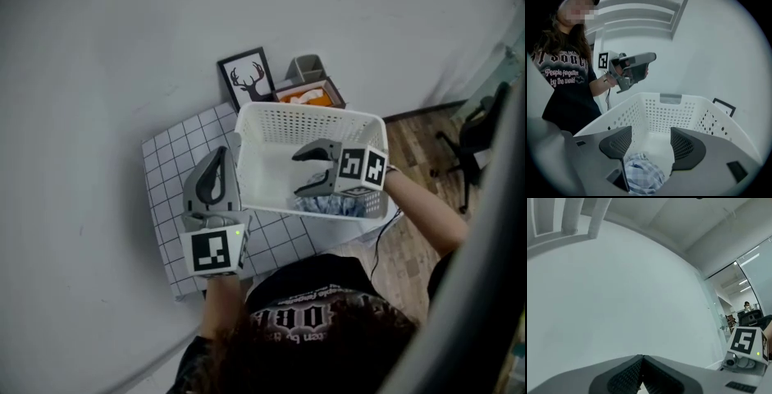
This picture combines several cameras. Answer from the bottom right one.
Q1. What's the camera-distance offset of the surface at (632,292) beyond the surface at (602,308)? Reply in plain English.
A1. About 19.2 cm further away.

Q2. depth of the surface at (699,239)
Reply in plain English.
A2. Somewhere near 273.5 cm.

Q3. What is the depth value of the surface at (603,248)? Reply in plain English.
A3. Estimated at 73.3 cm.

